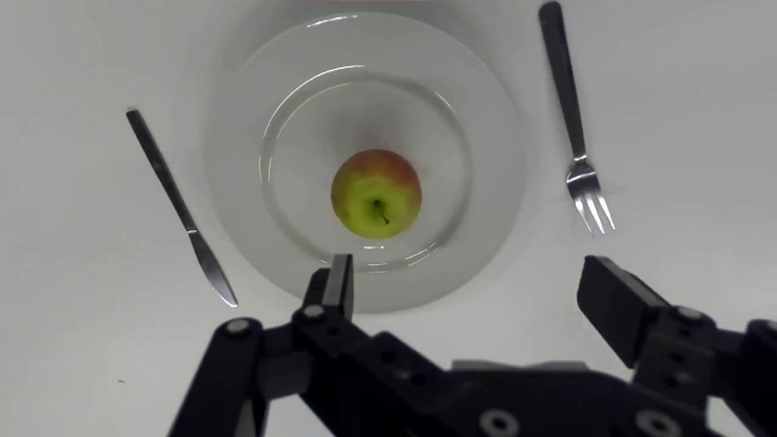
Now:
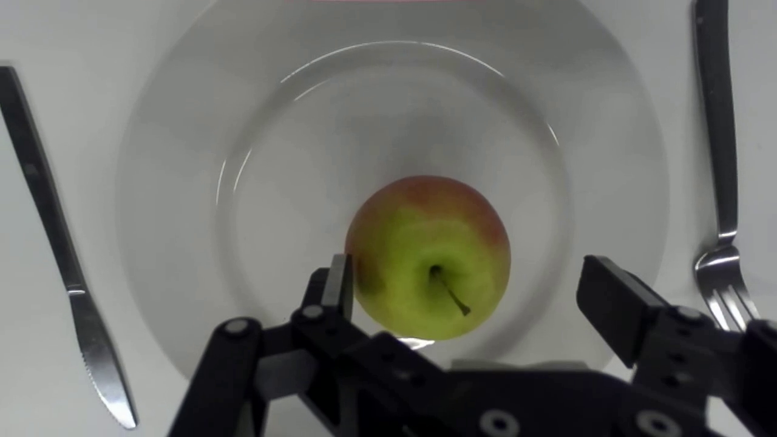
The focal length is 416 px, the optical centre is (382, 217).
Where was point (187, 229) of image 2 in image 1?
[247, 190]
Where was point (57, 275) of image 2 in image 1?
[180, 222]
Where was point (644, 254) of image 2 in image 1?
[516, 178]
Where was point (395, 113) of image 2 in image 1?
[354, 109]
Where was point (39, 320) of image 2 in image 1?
[174, 249]
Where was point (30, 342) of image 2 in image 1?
[172, 261]
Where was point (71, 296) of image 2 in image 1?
[190, 234]
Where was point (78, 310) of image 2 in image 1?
[194, 241]
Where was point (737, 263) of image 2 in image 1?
[595, 176]
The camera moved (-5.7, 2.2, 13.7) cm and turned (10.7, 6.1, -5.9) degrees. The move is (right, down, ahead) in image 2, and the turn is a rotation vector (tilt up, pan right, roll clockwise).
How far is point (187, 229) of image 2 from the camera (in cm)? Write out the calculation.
Match in image 1: (247, 190)
Lens distortion: small
Without the rotation = (247, 190) rotated by (-10.7, -6.1, 5.9) degrees = (195, 252)
Disparity in y = 252 - 229 = 23 px
Pixels from centre = 252 - 217 = 35 px
Depth = (focal length * move down - pixels from centre * move ahead) / disparity = (416 * 2.2 - 35 * 13.7) / 23 = (915.2 - 479.5) / 23 = 435.7 / 23 = 18.9 cm
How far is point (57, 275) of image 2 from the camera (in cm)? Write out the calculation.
Match in image 1: (180, 222)
Lens distortion: small
Without the rotation = (180, 222) rotated by (-10.7, -6.1, 5.9) degrees = (115, 278)
Disparity in x = 115 - 57 = 58 px
Pixels from centre = 115 - 382 = -267 px
Depth = (focal length * move right - pixels from centre * move ahead) / disparity = (416 * (-5.7) - (-267) * 13.7) / 58 = (-2371.2 - (-3657.9)) / 58 = 1286.7 / 58 = 22.2 cm
